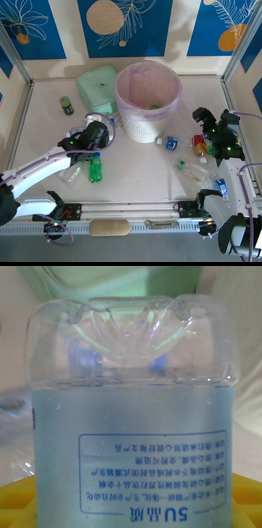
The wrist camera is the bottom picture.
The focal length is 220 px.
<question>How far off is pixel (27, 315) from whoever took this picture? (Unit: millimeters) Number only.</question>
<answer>310</answer>
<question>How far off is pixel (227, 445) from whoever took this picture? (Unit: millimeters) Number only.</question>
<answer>56</answer>
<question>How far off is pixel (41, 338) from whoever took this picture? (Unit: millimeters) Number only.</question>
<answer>84</answer>
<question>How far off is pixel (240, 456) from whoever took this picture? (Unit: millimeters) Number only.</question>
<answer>242</answer>
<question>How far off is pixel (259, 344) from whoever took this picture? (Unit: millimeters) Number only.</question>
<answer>156</answer>
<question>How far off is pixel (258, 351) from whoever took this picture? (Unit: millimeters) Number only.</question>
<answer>160</answer>
